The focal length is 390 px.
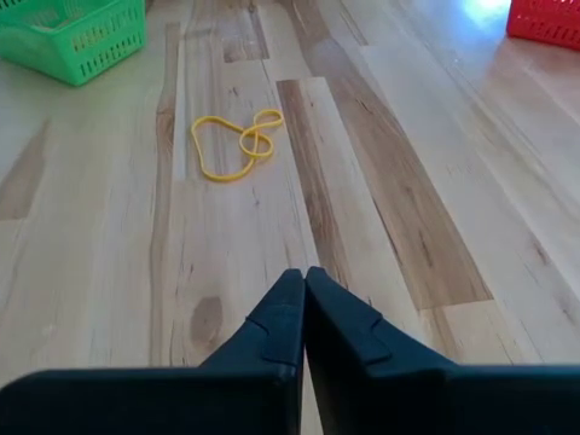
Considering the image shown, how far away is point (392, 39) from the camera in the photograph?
1.303 ft

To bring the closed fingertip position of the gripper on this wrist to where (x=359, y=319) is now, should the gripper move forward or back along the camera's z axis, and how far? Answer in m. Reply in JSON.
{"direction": "back", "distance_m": 0.036}

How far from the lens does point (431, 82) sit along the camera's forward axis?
1.139ft

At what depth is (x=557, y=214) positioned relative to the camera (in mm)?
253

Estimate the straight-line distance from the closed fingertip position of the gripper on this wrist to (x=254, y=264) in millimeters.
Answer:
120

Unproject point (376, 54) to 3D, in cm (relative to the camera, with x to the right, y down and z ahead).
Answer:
(8.2, -15.5, 37.8)

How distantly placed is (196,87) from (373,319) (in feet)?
1.035

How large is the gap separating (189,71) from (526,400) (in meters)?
0.376

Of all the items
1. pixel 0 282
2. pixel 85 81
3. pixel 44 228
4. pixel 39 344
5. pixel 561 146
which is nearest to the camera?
pixel 39 344

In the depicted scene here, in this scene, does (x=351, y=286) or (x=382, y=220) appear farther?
(x=382, y=220)

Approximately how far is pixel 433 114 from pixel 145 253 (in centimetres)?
24.2

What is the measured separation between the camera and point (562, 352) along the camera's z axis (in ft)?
0.644

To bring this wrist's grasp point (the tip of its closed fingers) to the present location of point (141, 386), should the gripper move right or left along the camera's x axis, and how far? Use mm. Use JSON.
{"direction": "left", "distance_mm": 17}

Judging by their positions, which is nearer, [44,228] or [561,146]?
[44,228]

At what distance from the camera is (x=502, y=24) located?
1.372ft

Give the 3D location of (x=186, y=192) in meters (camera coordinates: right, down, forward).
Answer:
(-0.070, -0.017, 0.261)

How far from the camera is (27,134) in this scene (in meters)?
0.300

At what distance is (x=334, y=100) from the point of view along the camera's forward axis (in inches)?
12.99

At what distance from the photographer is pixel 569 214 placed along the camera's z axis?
253mm

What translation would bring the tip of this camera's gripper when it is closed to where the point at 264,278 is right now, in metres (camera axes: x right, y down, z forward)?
(-0.019, 0.016, 0.110)

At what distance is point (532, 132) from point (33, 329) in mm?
357

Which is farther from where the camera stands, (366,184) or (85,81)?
(85,81)

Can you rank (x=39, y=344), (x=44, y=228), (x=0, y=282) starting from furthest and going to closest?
(x=44, y=228), (x=0, y=282), (x=39, y=344)

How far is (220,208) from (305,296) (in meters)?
0.177

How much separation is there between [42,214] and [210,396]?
0.265 m

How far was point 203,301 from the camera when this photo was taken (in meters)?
0.210

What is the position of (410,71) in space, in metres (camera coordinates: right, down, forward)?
(0.108, -0.132, 0.359)
